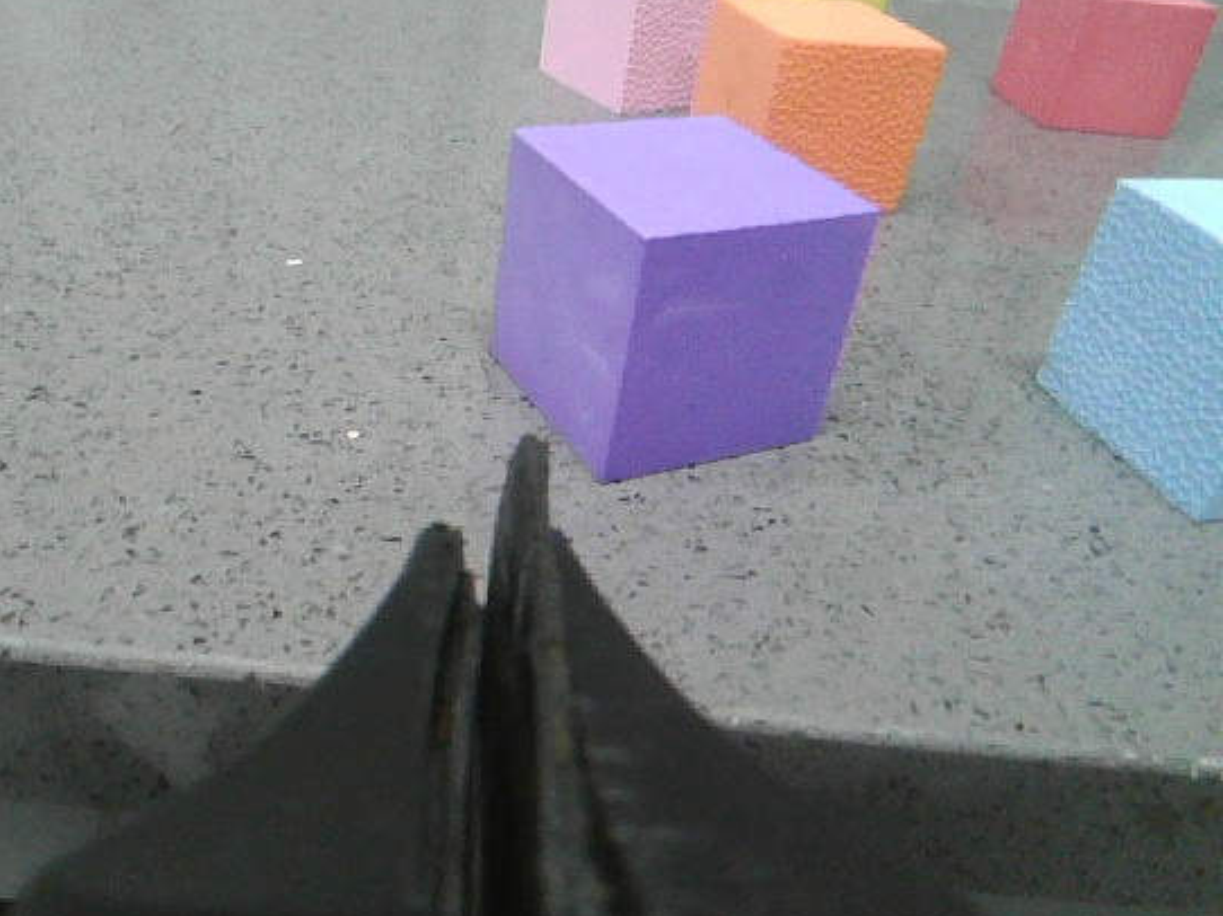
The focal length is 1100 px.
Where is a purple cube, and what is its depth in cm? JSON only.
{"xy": [678, 287], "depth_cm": 22.0}
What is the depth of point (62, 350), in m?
0.262
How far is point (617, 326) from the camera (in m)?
0.224
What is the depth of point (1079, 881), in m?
0.198
